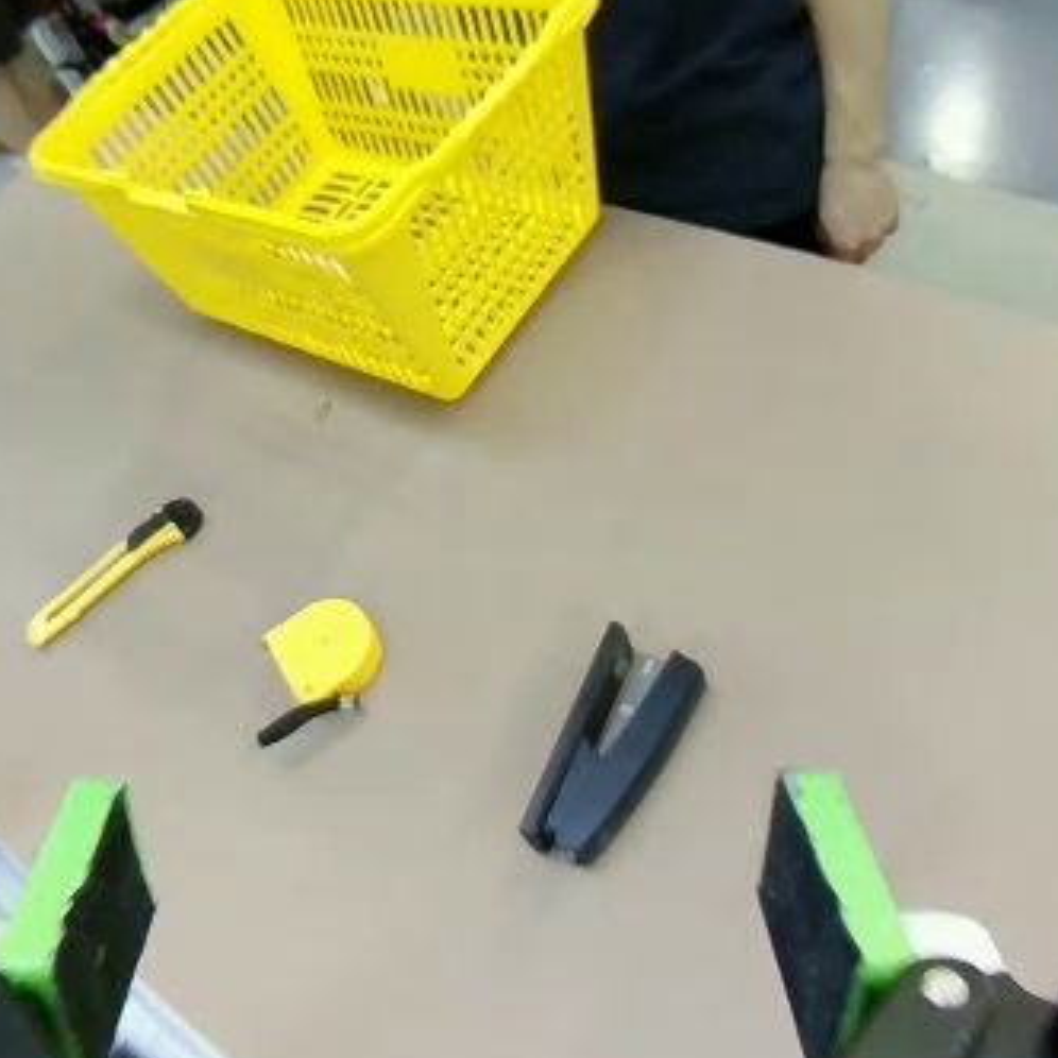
Ignoring perspective, the bigger of the yellow basket located at (345, 148) and the stapler is the yellow basket.
Compared with the yellow basket located at (345, 148), the stapler sits to the right in the photo.
The way the yellow basket located at (345, 148) must go, vertically in the frame, to land at the stapler is down.
Pushing the stapler to the yellow basket located at (345, 148) moves it, in depth from the camera, farther
